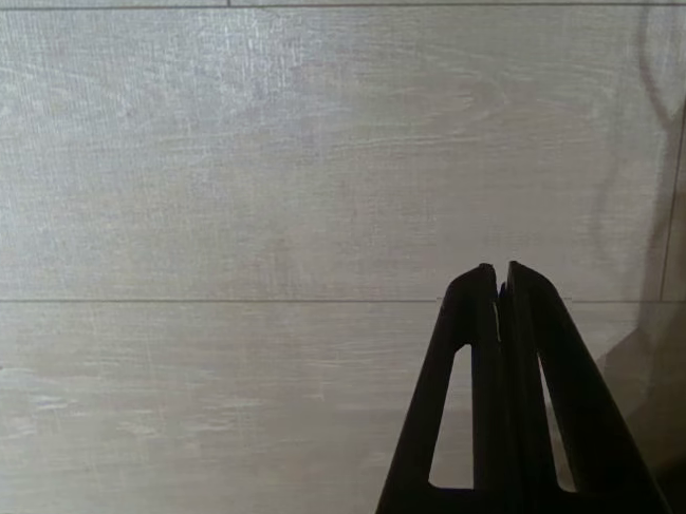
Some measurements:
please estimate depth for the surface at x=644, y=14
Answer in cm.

40.8cm.

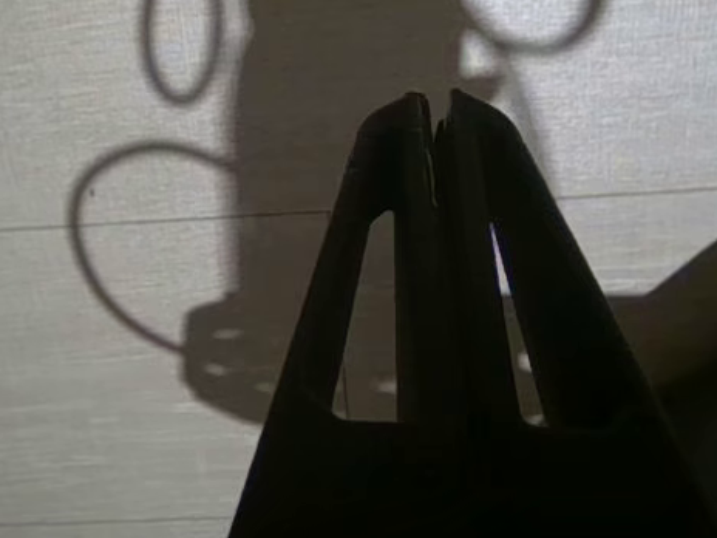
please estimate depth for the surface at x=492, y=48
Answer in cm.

46.7cm.

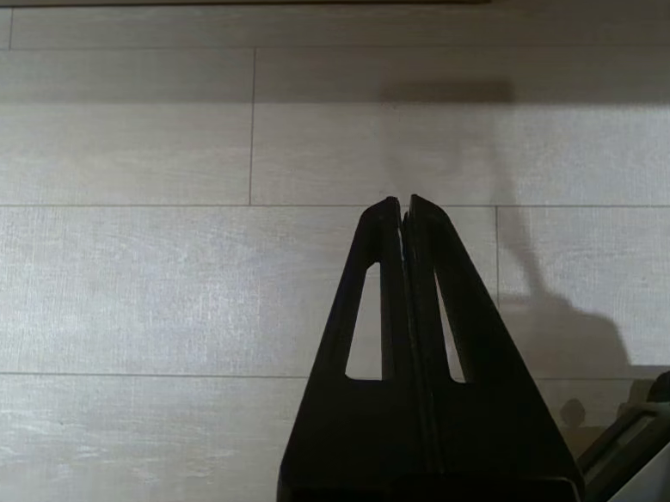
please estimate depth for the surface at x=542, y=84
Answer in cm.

64.4cm.

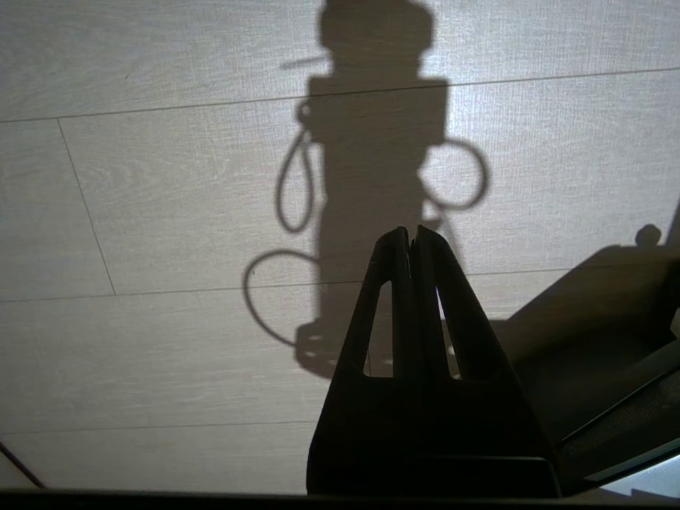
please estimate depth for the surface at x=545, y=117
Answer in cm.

42.6cm.

